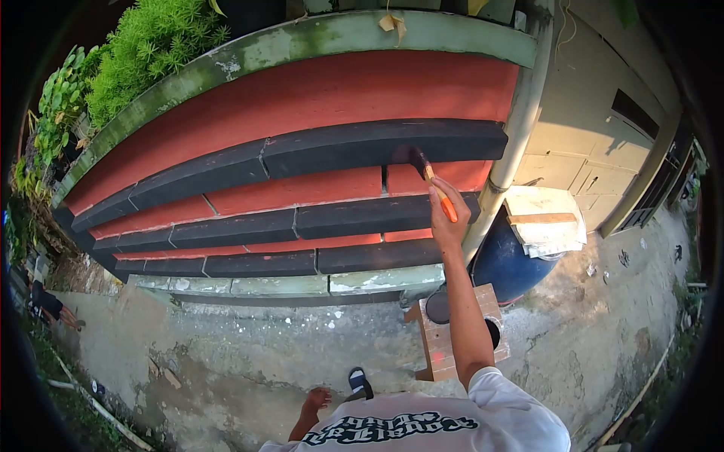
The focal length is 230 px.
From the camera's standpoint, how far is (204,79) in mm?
292

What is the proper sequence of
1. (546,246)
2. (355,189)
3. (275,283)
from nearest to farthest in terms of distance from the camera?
1. (355,189)
2. (546,246)
3. (275,283)

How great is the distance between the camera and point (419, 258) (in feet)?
3.174

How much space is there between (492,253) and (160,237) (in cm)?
169.5

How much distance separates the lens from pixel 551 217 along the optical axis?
0.903 m

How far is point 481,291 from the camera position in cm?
113.2

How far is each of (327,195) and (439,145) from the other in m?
0.371

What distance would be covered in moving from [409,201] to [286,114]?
45.0cm

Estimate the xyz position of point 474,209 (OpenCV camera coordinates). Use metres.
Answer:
(0.374, -0.059, 0.709)

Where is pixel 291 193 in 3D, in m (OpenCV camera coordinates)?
(-0.223, -0.108, 0.697)

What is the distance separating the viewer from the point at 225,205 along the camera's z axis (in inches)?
27.67

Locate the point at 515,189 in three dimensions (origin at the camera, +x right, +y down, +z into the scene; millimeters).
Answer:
(830, -205, 1042)

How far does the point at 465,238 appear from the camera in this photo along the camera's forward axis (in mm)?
1093

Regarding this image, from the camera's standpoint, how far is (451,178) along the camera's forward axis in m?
0.667

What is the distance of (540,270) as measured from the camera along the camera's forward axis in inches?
37.30

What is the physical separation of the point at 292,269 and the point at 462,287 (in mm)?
698

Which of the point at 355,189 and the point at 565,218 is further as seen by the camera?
the point at 565,218

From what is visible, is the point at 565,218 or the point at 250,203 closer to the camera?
the point at 250,203

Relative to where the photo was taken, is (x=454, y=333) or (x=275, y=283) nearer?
(x=454, y=333)

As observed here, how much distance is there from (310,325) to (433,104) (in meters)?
1.516

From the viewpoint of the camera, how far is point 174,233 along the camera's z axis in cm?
72.3

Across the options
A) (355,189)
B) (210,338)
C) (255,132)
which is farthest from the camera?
(210,338)

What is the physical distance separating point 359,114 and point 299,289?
0.941 metres
